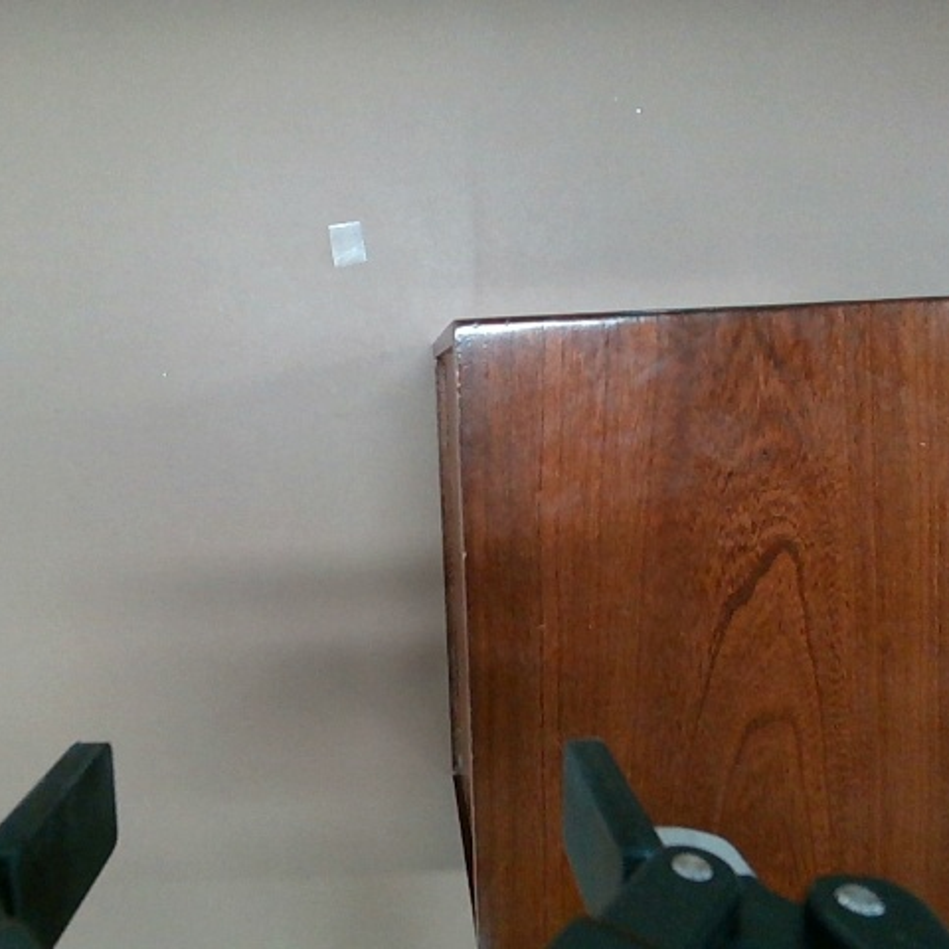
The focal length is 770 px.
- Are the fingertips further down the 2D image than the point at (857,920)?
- No.
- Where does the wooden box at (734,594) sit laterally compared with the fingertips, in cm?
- About 18.3 centimetres to the right.
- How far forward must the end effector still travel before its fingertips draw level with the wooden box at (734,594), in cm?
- 21.3 centimetres or so.
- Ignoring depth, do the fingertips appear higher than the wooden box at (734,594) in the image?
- No.
